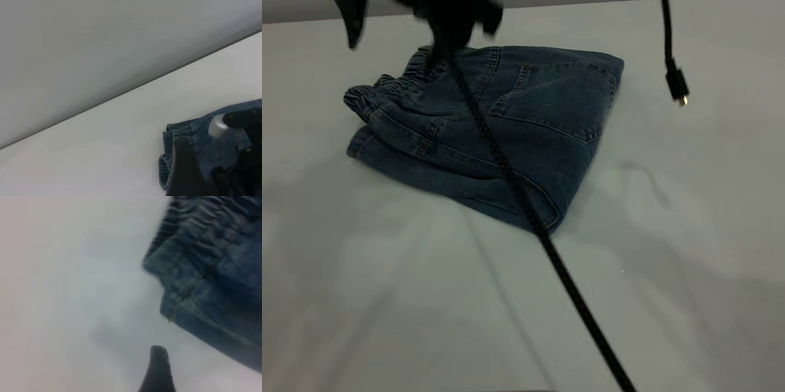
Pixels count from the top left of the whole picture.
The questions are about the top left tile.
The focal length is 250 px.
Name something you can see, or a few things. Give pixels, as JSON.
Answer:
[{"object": "pants", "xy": [204, 143]}]

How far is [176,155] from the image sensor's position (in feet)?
0.36

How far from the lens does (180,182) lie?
0.09m

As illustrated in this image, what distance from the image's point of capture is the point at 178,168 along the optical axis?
0.10 metres

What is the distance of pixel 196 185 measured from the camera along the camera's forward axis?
0.09 metres

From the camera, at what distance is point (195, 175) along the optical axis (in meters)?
0.09
